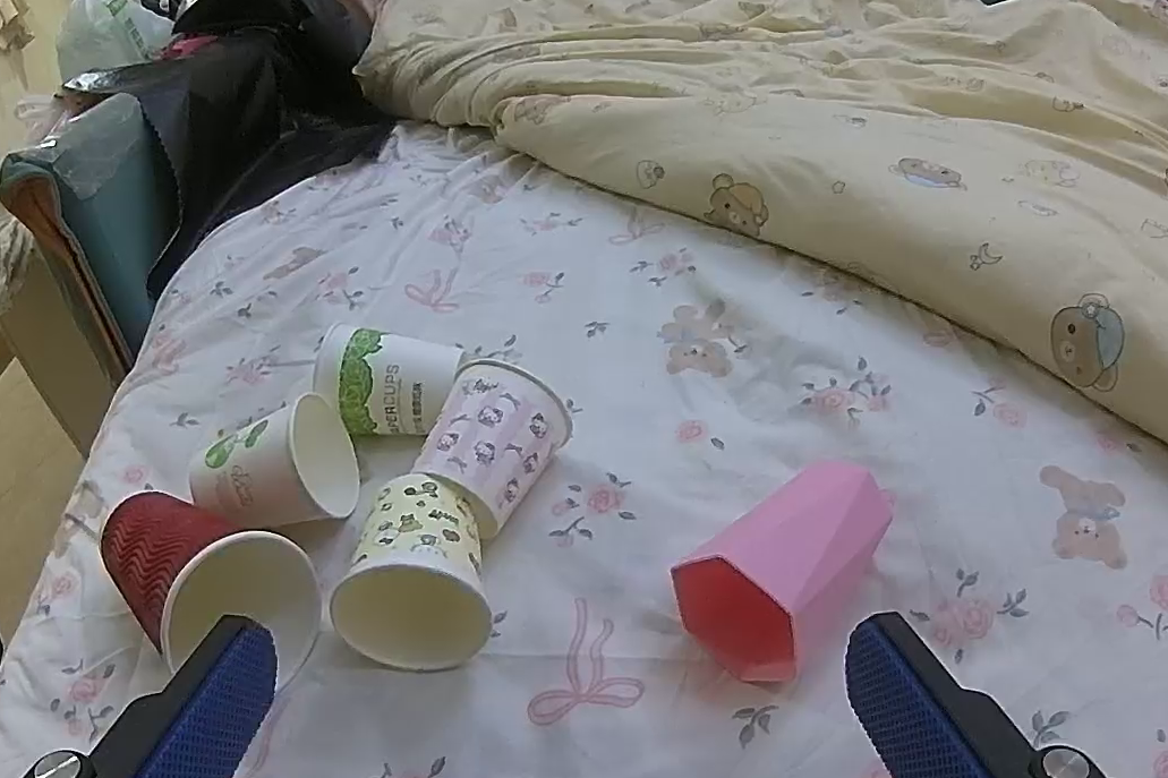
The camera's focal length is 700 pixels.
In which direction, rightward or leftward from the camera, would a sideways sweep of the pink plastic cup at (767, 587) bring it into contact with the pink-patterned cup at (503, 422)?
Leftward
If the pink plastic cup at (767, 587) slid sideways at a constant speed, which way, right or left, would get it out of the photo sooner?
Right
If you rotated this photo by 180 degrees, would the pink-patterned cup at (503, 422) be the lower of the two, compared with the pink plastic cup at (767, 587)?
Yes
